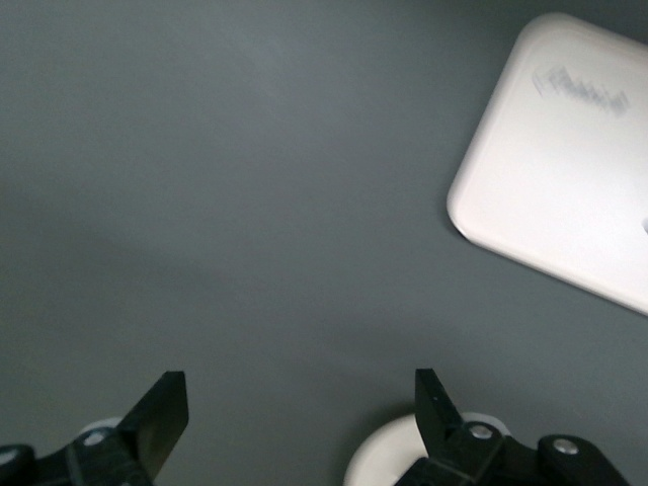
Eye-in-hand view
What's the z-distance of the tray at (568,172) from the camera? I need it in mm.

382 mm

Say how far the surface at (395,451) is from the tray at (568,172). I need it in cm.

34.1 cm

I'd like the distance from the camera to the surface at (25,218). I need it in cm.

43.9 cm

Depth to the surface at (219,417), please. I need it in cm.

45.1 cm

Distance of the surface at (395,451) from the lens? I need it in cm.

42.7 cm

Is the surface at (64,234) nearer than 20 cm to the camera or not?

no

